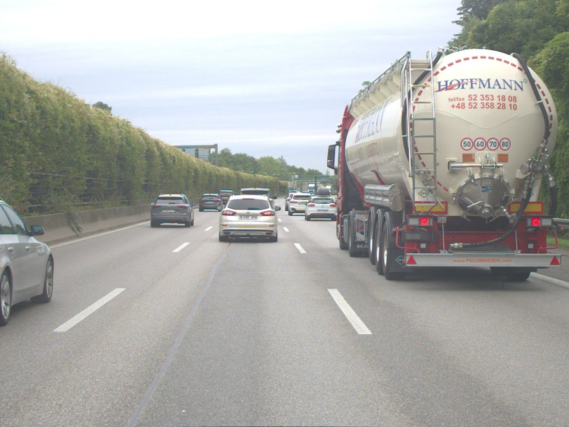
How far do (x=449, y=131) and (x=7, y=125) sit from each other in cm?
1558

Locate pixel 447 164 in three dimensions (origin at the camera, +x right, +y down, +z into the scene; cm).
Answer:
(241, -71, 1796)

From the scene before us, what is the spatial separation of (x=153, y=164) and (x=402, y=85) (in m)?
45.4

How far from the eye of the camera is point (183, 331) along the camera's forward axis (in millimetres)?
13424

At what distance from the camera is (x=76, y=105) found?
41966 millimetres

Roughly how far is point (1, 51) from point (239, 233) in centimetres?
917

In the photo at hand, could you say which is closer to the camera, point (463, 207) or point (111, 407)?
point (111, 407)

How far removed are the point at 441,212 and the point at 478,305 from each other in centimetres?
195

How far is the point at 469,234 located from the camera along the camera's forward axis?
21149 millimetres

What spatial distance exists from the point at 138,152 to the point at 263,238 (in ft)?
80.2

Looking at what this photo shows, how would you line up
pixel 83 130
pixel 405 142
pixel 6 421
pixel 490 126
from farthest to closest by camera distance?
pixel 83 130, pixel 405 142, pixel 490 126, pixel 6 421

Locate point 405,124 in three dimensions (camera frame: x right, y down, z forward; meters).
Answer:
(1.95, -1.43, 19.62)

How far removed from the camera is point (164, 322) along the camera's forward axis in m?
14.3

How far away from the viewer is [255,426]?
808cm

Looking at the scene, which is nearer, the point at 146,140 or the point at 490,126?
the point at 490,126

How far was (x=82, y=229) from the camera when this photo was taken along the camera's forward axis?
39498 millimetres

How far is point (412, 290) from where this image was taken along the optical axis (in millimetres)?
18910

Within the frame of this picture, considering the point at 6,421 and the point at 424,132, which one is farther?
the point at 424,132

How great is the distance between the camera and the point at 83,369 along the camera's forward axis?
34.7 ft

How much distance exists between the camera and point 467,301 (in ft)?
57.3

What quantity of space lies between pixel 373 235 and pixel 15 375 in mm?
16677

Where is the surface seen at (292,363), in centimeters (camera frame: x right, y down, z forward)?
(8, 134, 1098)

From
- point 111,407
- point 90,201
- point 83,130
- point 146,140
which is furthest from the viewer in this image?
point 146,140
